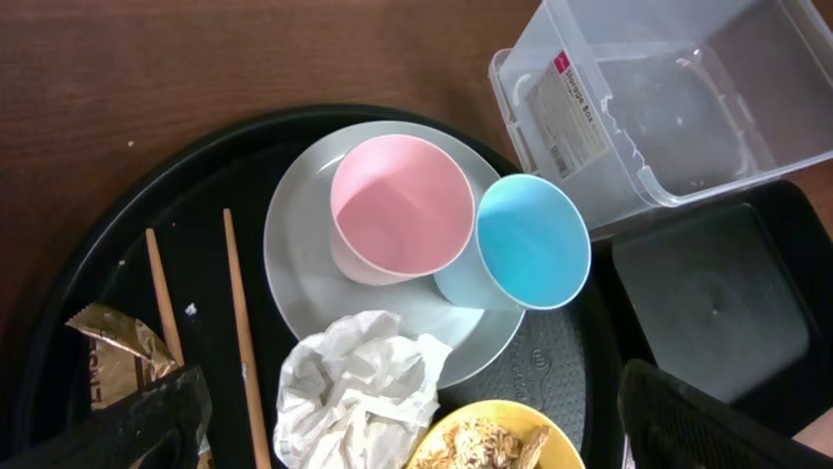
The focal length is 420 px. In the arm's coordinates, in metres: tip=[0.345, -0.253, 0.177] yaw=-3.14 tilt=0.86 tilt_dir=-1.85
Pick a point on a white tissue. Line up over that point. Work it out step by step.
White tissue: at (359, 373)
Going straight down, the gripper lands at: (334, 388)
Gap right in the picture ~ 0.012 m
Gap up in the picture ~ 0.007 m
Picture right, in the arm's axes = (cos(yaw), sin(yaw)) = (cos(-3.14), sin(-3.14)) = (-1.000, -0.002)
Picture up, in the arm's axes = (-sin(yaw), cos(yaw)) = (0.002, -1.000)
Move = gap right * picture right + gap up * picture up = 0.012 * (-1.000, -0.002) + 0.007 * (0.002, -1.000) = (-0.012, -0.007) m
New position = tip + move = (0.345, -0.253) + (-0.012, -0.007) = (0.333, -0.260) m
Length of the move = sqrt((-0.012)**2 + (-0.007)**2) = 0.014 m
Already lined up (within 0.02 m)? 0.014 < 0.02, so yes
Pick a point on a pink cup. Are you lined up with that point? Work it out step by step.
Pink cup: at (383, 252)
Going straight down, the gripper lands at: (334, 388)
Gap right in the picture ~ 0.031 m
Gap up in the picture ~ 0.088 m
Picture right, in the arm's axes = (cos(yaw), sin(yaw)) = (cos(-3.14), sin(-3.14)) = (-1.000, -0.002)
Picture up, in the arm's axes = (-sin(yaw), cos(yaw)) = (0.002, -1.000)
Move = gap right * picture right + gap up * picture up = 0.031 * (-1.000, -0.002) + 0.088 * (0.002, -1.000) = (-0.031, -0.088) m
New position = tip + move = (0.345, -0.253) + (-0.031, -0.088) = (0.314, -0.341) m
Length of the move = sqrt((-0.031)**2 + (-0.088)**2) = 0.093 m
Lined up (within 0.02 m)? 0.093 >= 0.02, so no
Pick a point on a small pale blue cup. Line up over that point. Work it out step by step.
Small pale blue cup: at (518, 269)
Going straight down, the gripper lands at: (334, 388)
Gap right in the picture ~ 0.108 m
Gap up in the picture ~ 0.072 m
Picture right, in the arm's axes = (cos(yaw), sin(yaw)) = (cos(-3.14), sin(-3.14)) = (-1.000, -0.002)
Picture up, in the arm's axes = (-sin(yaw), cos(yaw)) = (0.002, -1.000)
Move = gap right * picture right + gap up * picture up = 0.108 * (-1.000, -0.002) + 0.072 * (0.002, -1.000) = (-0.108, -0.072) m
New position = tip + move = (0.345, -0.253) + (-0.108, -0.072) = (0.237, -0.325) m
Length of the move = sqrt((-0.108)**2 + (-0.072)**2) = 0.130 m
Already lined up (within 0.02 m)? 0.130 >= 0.02, so no
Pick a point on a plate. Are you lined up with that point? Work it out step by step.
Plate: at (316, 297)
Going straight down, the gripper lands at: (334, 388)
Gap right in the picture ~ -0.009 m
Gap up in the picture ~ 0.054 m
Picture right, in the arm's axes = (cos(yaw), sin(yaw)) = (cos(-3.14), sin(-3.14)) = (-1.000, -0.002)
Picture up, in the arm's axes = (-sin(yaw), cos(yaw)) = (0.002, -1.000)
Move = gap right * picture right + gap up * picture up = -0.009 * (-1.000, -0.002) + 0.054 * (0.002, -1.000) = (0.009, -0.054) m
New position = tip + move = (0.345, -0.253) + (0.009, -0.054) = (0.354, -0.307) m
Length of the move = sqrt(0.009**2 + (-0.054)**2) = 0.055 m
Lined up (within 0.02 m)? 0.055 >= 0.02, so no
